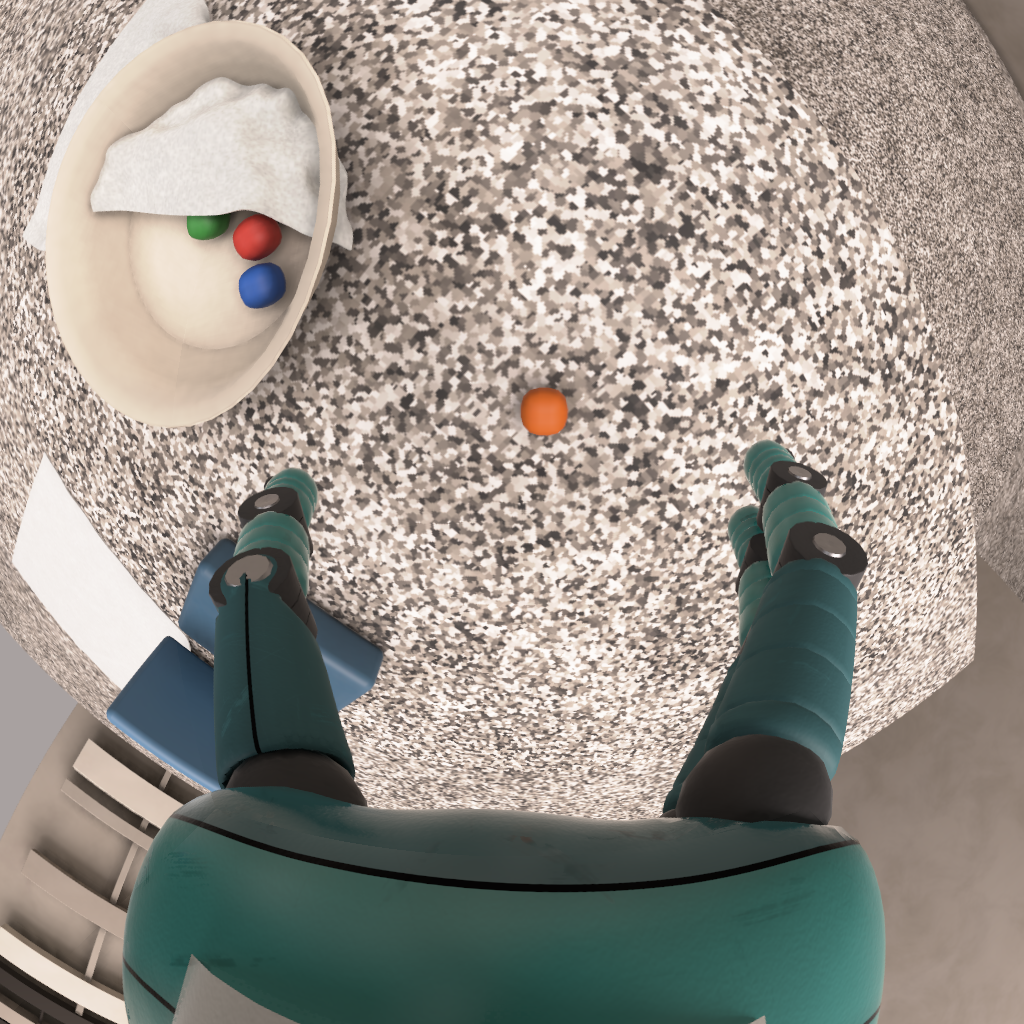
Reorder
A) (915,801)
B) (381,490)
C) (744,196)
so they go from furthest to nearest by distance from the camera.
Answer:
(915,801), (381,490), (744,196)

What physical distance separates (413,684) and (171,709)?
0.193 metres

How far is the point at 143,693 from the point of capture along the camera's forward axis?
198 mm

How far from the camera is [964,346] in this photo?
0.699 m

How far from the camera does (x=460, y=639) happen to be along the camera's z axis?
0.988 feet

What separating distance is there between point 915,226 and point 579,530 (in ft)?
4.043

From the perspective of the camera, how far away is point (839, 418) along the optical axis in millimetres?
199

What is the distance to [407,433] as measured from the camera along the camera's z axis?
0.729 feet

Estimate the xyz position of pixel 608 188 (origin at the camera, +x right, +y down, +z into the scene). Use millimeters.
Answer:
(43, -143, 154)

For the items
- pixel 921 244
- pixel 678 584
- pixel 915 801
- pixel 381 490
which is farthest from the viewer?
pixel 915 801

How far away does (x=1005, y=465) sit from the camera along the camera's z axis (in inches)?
33.46

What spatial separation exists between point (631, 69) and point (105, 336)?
307mm

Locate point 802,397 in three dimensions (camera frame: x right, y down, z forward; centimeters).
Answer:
(15.7, -6.2, 19.6)

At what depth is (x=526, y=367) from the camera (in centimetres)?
20.1

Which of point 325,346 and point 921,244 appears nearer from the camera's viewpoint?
point 325,346

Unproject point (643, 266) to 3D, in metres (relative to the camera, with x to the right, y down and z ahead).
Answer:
(0.060, -0.112, 0.172)

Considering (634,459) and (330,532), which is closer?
(634,459)

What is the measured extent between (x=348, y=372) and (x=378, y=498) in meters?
0.074

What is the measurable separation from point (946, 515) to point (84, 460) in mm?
700

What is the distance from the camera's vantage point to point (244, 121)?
0.377ft

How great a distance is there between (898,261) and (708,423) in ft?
0.519

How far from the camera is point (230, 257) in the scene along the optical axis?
16.8cm

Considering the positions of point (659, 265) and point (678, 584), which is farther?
point (678, 584)
